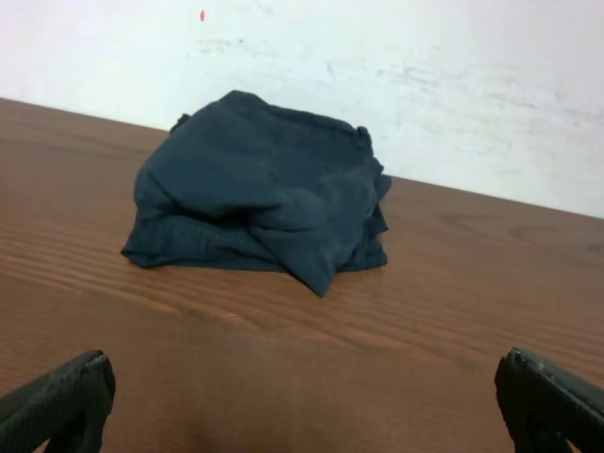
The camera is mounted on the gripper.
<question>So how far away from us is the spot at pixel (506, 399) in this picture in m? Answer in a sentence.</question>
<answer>The range from the camera to the spot at pixel (506, 399) is 0.092 meters.</answer>
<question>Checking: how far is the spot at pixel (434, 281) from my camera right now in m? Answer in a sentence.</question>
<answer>From the lens, the spot at pixel (434, 281) is about 0.407 meters away.</answer>
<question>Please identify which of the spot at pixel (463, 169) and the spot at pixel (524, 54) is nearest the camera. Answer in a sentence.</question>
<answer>In this photo, of the spot at pixel (463, 169) and the spot at pixel (524, 54), the one closer to the camera is the spot at pixel (524, 54).</answer>
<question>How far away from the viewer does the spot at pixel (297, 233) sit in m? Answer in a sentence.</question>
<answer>The spot at pixel (297, 233) is at a depth of 0.352 meters.</answer>
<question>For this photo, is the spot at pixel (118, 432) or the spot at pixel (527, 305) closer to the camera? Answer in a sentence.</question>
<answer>Looking at the spot at pixel (118, 432) and the spot at pixel (527, 305), what sits nearer the lens is the spot at pixel (118, 432).</answer>
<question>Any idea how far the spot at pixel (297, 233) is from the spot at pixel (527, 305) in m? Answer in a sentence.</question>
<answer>A straight line from the spot at pixel (297, 233) to the spot at pixel (527, 305) would be 0.244 meters long.</answer>
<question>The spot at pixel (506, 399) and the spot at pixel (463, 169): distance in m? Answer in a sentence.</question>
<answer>The spot at pixel (463, 169) lies at a distance from the spot at pixel (506, 399) of about 0.553 meters.</answer>
